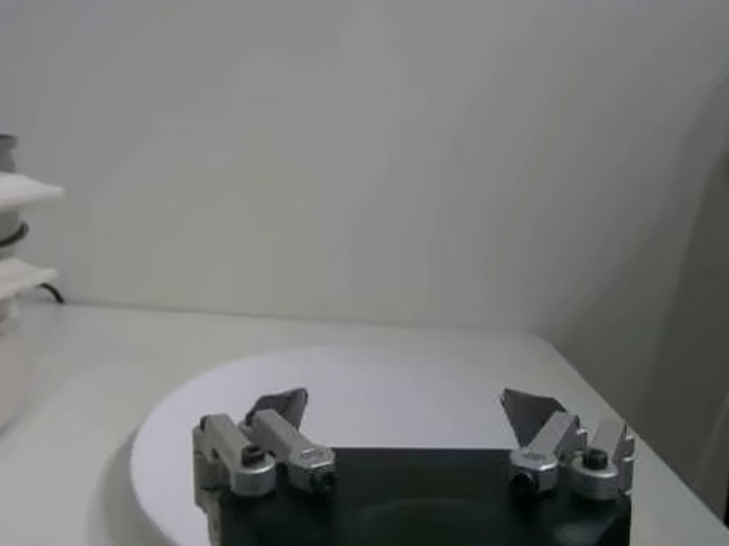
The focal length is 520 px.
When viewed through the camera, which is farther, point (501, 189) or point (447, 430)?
point (501, 189)

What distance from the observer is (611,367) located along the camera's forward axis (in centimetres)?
75.4

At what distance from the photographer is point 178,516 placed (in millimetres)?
300

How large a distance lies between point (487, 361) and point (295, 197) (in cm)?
31.5

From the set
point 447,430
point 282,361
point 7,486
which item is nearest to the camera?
point 7,486

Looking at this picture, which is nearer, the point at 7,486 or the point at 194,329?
the point at 7,486

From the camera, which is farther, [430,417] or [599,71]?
[599,71]

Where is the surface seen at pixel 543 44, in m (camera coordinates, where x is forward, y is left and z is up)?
(0.624, -0.220, 0.280)

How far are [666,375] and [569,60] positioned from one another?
48.5 cm

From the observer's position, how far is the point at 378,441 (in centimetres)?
42.7

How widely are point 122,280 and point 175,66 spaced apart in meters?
0.278

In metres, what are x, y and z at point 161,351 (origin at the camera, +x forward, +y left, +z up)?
(0.572, 0.223, -0.086)

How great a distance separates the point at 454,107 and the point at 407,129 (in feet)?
0.212

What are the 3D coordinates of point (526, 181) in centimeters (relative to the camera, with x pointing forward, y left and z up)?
(67.1, -21.3, 12.0)

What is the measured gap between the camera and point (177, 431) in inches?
15.20

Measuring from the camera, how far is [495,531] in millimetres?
127

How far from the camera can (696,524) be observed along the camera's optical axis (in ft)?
1.175

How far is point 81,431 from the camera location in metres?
0.415

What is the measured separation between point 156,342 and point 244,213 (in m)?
0.190

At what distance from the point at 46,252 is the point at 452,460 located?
67.5 cm

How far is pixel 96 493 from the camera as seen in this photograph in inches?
13.70

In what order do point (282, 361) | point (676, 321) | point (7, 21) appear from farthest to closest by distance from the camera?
point (676, 321) > point (7, 21) > point (282, 361)

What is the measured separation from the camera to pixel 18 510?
328 mm
